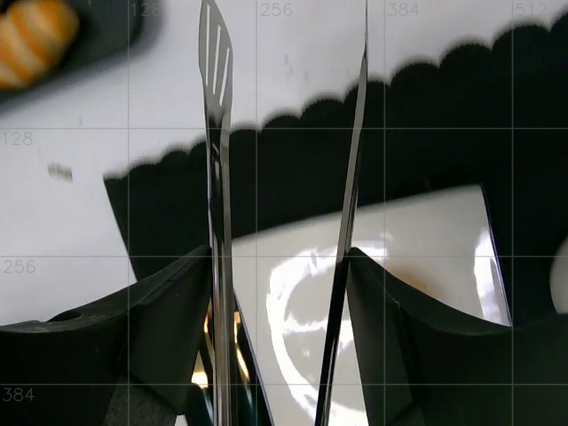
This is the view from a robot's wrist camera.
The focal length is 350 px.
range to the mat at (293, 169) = 288 mm
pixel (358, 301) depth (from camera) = 120 mm
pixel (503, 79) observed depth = 247 mm
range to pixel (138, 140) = 333 mm
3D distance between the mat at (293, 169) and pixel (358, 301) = 182 mm
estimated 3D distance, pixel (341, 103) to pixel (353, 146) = 37 mm
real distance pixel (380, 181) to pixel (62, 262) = 342 mm
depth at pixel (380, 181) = 269 mm
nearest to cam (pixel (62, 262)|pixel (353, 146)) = pixel (353, 146)
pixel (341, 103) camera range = 280 mm
